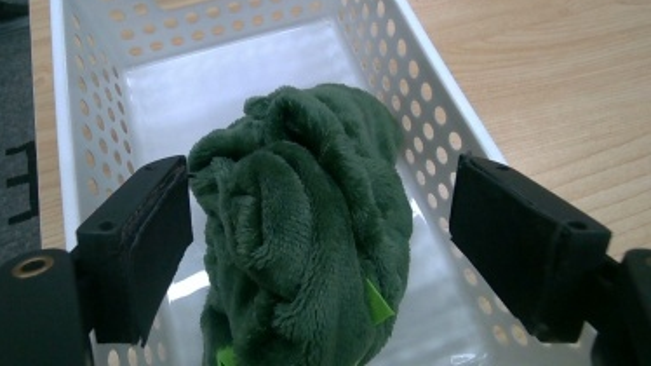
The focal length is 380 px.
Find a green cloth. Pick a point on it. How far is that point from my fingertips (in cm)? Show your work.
Where the fingertips would meet: pixel (314, 182), depth ≈ 11.4 cm
Green cloth: pixel (296, 185), depth ≈ 12.5 cm
Ahead = object depth - fingertip depth = 12.5 - 11.4 = 1.1 cm
Right of the fingertips ≈ -0.5 cm
Down from the fingertips ≈ 0.2 cm
Distance = √(ahead² + right² + down²) = √(1.1² + (-0.5)² + 0.2²) = 1.2 cm
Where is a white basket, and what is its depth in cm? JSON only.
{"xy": [161, 68], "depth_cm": 26.0}
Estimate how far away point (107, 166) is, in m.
0.18
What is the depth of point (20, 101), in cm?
97.2
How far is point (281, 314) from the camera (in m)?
0.12
